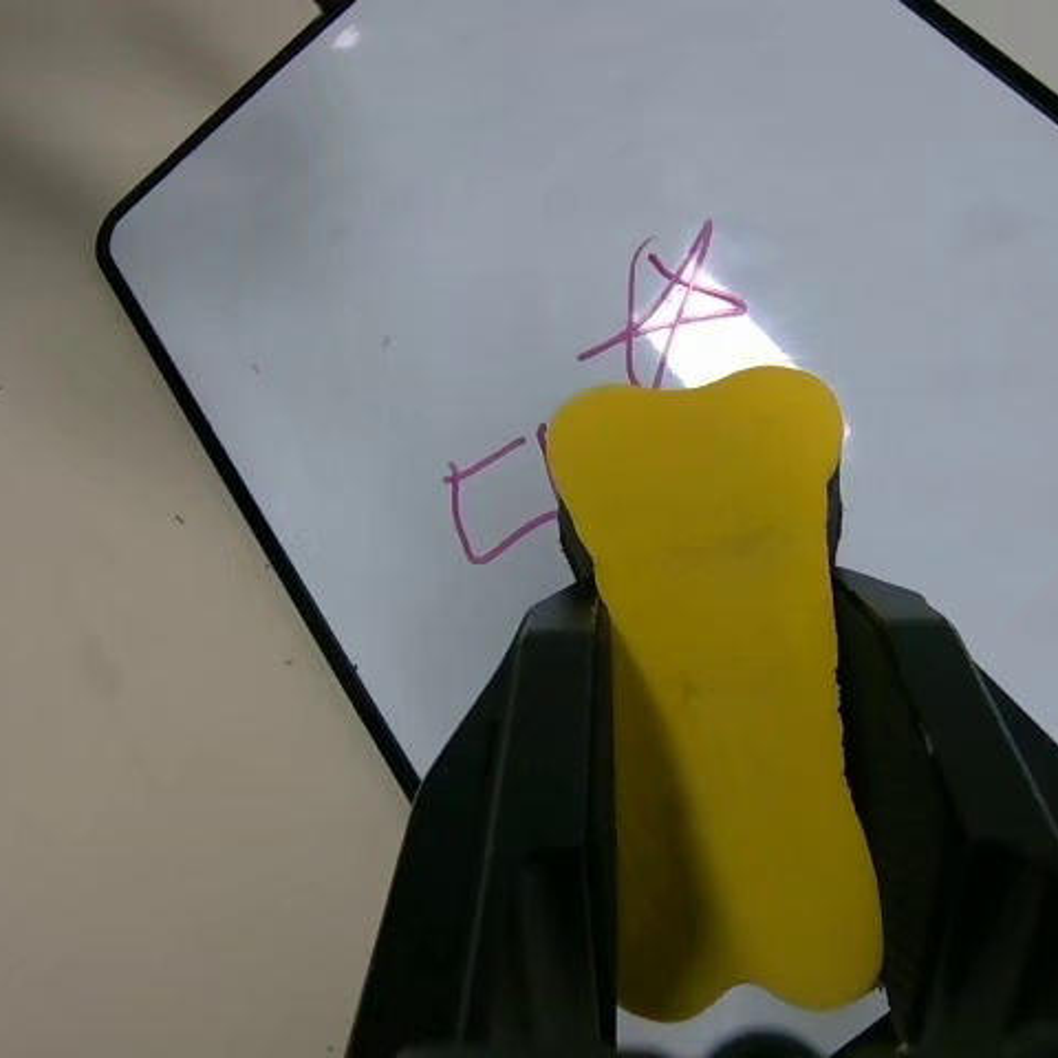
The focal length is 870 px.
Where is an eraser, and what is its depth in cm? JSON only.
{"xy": [721, 662], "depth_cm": 8.5}
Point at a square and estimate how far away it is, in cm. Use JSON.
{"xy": [501, 503], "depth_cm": 18.9}
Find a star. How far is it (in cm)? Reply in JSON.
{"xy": [666, 309], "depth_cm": 18.8}
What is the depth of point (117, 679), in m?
0.202
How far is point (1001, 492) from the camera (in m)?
0.163
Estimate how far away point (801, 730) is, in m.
0.083
